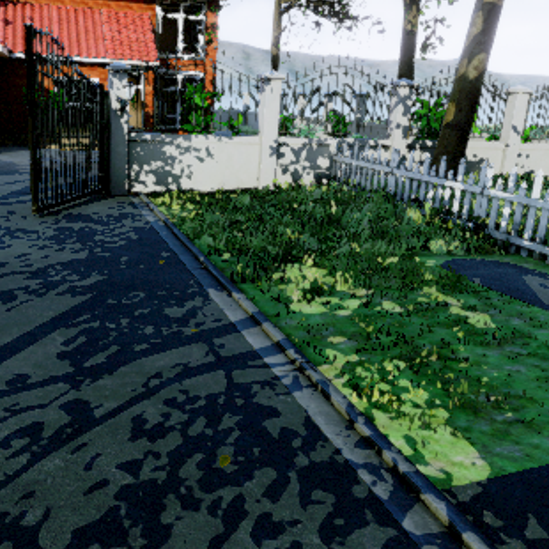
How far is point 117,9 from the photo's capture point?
22.5 metres

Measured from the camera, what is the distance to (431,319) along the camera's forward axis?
5.62 meters

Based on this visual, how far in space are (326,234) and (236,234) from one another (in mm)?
1336

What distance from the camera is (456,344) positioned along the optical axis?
5.07 metres

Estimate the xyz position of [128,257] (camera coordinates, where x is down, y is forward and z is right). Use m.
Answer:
(-0.22, 7.07, -1.89)

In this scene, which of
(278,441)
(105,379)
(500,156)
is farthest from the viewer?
(500,156)

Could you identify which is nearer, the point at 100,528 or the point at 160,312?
the point at 100,528

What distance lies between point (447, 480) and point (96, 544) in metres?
1.94

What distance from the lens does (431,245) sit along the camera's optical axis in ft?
29.0

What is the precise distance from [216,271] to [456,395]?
3240 millimetres

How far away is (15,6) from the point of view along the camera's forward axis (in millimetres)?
20892

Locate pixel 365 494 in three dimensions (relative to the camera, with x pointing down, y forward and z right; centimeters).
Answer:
(118, 318, 47)

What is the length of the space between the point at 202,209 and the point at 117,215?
1634mm

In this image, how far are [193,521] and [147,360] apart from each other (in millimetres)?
1785

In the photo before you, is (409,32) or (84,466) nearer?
(84,466)

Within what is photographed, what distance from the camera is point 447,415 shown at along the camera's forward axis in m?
4.00

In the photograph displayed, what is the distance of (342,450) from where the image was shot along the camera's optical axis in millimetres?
3550

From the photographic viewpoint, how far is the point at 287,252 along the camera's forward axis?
24.5ft

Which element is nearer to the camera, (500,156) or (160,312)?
(160,312)

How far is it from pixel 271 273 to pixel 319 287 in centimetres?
91

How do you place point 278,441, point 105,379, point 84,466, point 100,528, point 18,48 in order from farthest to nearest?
point 18,48, point 105,379, point 278,441, point 84,466, point 100,528

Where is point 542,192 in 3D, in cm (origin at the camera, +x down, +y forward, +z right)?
(-173, 1232, 542)

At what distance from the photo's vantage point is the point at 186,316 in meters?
5.37
